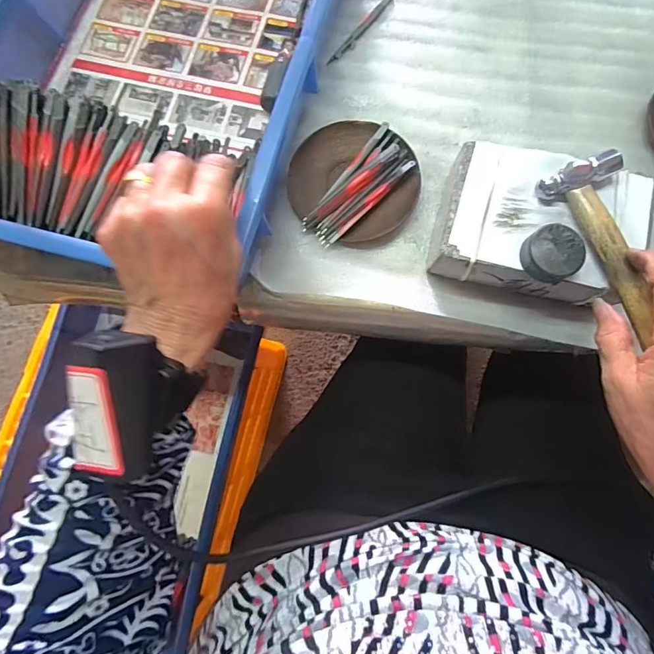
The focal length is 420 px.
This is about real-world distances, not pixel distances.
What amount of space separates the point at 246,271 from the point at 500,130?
271 mm

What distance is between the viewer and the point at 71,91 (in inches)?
15.70

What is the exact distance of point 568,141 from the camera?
0.361 m

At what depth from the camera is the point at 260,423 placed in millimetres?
840

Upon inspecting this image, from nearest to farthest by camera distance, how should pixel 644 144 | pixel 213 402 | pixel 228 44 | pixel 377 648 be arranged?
pixel 377 648
pixel 644 144
pixel 228 44
pixel 213 402

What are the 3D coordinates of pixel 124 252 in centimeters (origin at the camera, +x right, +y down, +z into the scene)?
(-11.2, -4.4, 23.5)

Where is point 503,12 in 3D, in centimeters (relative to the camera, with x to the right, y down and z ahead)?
(18.1, -32.3, 38.0)

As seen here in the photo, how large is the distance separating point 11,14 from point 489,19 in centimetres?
44.3

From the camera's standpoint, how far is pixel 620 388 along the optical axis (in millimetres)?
259

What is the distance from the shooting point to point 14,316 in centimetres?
95.9

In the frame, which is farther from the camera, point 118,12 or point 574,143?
point 118,12

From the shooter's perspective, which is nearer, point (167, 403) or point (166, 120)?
point (167, 403)

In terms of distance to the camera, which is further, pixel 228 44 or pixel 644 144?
pixel 228 44

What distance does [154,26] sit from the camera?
0.406 metres

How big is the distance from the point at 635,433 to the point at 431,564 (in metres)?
0.153

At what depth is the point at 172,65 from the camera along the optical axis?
1.301 ft

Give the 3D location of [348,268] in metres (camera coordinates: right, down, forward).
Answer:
(0.019, -0.053, 0.348)

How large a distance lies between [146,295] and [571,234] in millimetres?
275

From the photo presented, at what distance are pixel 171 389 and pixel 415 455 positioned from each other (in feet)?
0.875

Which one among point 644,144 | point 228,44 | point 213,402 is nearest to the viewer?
point 644,144

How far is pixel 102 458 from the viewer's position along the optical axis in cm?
21.0

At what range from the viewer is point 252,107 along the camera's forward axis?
1.260 ft

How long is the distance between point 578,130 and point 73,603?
1.659 ft
